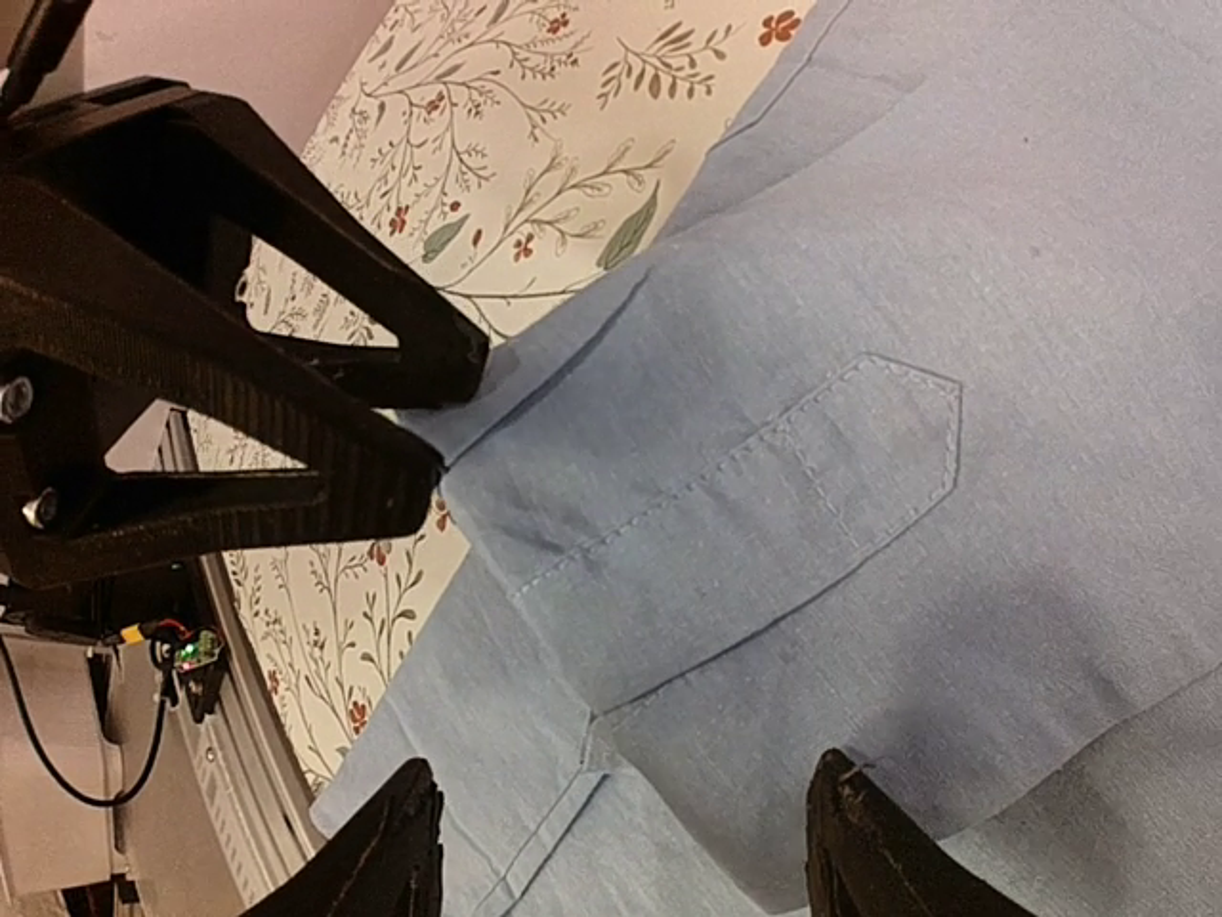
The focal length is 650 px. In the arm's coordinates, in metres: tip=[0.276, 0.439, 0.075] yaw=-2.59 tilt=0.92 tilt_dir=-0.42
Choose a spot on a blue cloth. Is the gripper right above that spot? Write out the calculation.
Blue cloth: at (854, 476)
Where the gripper would land: (776, 733)
Offset right in the image ≈ 0.029 m
Offset up in the image ≈ 0.053 m
Image right, in the arm's axes = (cos(yaw), sin(yaw)) = (cos(-2.59), sin(-2.59)) = (-0.852, -0.524)
Image up, in the arm's axes = (-sin(yaw), cos(yaw)) = (0.524, -0.852)
Move = offset right * image right + offset up * image up = 0.029 * (-0.852, -0.524) + 0.053 * (0.524, -0.852) = (0.003, -0.060) m
New position = tip + move = (0.276, 0.439) + (0.003, -0.060) = (0.279, 0.379) m
Length of the move = sqrt(0.003^2 + (-0.060)^2) = 0.060 m
Lined up (within 0.02 m)? 0.060 >= 0.02, so no
